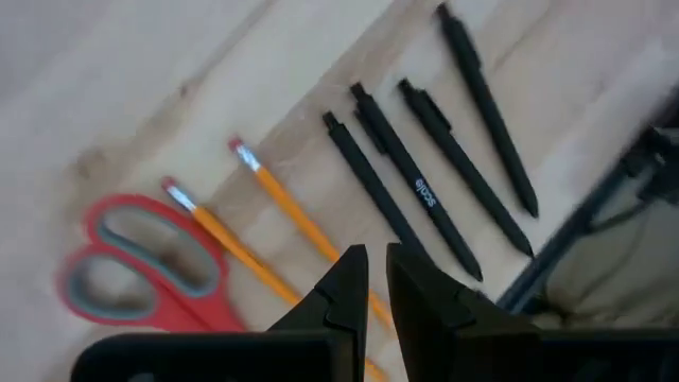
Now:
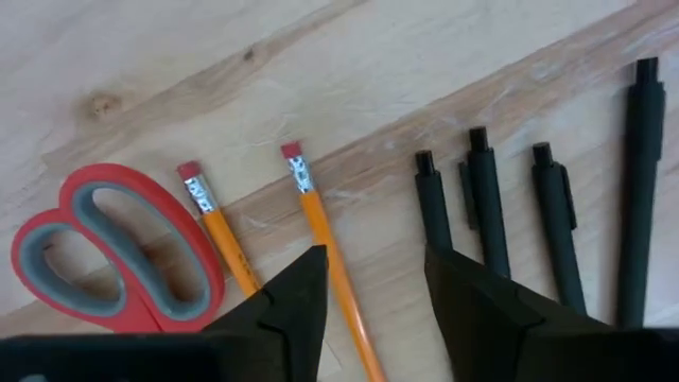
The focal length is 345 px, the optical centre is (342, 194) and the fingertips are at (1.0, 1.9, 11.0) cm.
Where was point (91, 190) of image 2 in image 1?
[106, 218]
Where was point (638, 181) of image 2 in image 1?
[475, 82]
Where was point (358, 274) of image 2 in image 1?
[319, 218]
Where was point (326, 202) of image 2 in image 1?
[275, 173]
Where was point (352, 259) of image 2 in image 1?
[310, 210]
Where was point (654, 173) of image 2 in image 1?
[481, 77]
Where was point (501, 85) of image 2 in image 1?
[360, 51]
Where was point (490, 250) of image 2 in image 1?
[403, 167]
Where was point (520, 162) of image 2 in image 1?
[396, 98]
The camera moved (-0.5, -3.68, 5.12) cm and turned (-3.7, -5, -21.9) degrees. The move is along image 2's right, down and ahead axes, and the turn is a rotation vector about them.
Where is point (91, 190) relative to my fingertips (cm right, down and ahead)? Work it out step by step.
In image 1: (106, 218)
Lens distortion: small
Without the rotation = (106, 218) rotated by (3.7, 5, 21.9) degrees = (158, 116)
Parallax in y = 116 − 190 = -74 px
Pixels from centre = 116 − 194 = -78 px
Depth = (focal length × move down − pixels from centre × move ahead) ÷ parallax = (345 × (-3.68) − (-78) × 5.12) ÷ (-74) = (-1269.6 − (-399.36)) ÷ (-74) = -870.24 ÷ (-74) = 11.8 cm
Right of the camera = (x − centre x) × depth ÷ focal length = (91 − 342) × 11.8 ÷ 345 = -8.6 cm
Down from the camera = (y − centre y) × depth ÷ focal length = (190 − 194) × 11.8 ÷ 345 = -0.1 cm
Offset = (right, down, depth) − fingertips = (-8.6, -0.1, 11.8) − (1.0, 1.9, 11.0) = (-9.6, -2.0, 0.8) cm
Would the fingertips close on that exact spot? no
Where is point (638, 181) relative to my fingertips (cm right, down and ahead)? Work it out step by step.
In image 1: (475, 82)
Lens distortion: small
Without the rotation = (475, 82) rotated by (3.7, 5, 21.9) degrees = (552, 120)
Parallax in x = 552 − 638 = -86 px
Pixels from centre = 552 − 342 = 210 px
Depth = (focal length × move right − pixels from centre × move ahead) ÷ parallax = (345 × (-0.5) − 210 × 5.12) ÷ (-86) = (-172.5 − 1075.2) ÷ (-86) = -1247.7 ÷ (-86) = 14.5 cm
Right of the camera ≈ 12.6 cm
Down from the camera ≈ -0.5 cm
Offset = (right, down, depth) − fingertips = (12.6, -0.5, 14.5) − (1.0, 1.9, 11.0) = (11.6, -2.4, 3.5) cm
Would the fingertips close on that exact spot? no
